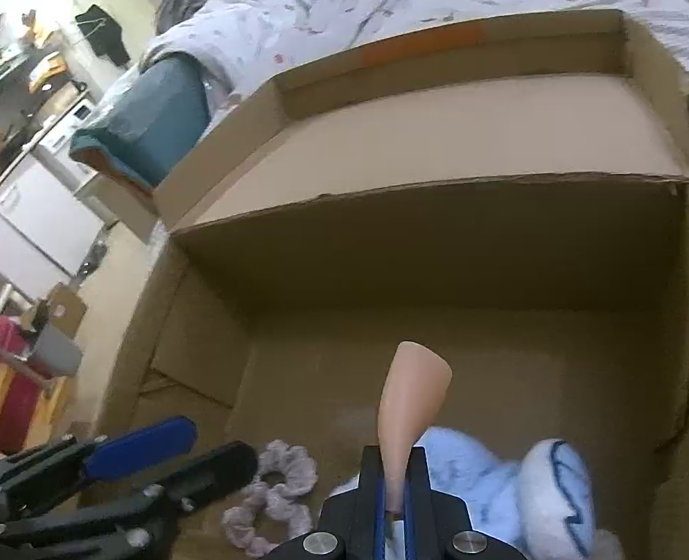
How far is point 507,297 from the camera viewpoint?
22.3 cm

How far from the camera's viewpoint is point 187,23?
66.4cm

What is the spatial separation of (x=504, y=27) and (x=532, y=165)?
17.7 centimetres

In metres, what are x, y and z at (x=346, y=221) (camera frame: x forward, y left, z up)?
(0.203, -0.001, 0.028)

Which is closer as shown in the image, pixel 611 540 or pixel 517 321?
pixel 611 540

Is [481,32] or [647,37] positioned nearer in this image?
[647,37]

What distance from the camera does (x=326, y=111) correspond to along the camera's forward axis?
352mm

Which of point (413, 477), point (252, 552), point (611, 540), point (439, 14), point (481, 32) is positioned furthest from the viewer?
point (439, 14)

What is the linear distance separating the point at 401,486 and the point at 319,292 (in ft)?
0.602

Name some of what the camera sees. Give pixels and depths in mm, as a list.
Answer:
- light blue plush toy (536, 496): 133 mm
- lilac scrunchie (276, 496): 219 mm

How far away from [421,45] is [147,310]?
266 millimetres

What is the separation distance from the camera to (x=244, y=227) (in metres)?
0.230

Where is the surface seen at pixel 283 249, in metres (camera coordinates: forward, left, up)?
(0.240, 0.035, 0.017)

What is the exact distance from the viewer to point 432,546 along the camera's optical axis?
0.069 m

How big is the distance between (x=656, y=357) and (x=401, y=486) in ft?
0.528

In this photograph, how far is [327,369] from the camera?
272mm

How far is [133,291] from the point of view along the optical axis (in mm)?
1793

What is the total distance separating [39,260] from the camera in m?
2.076
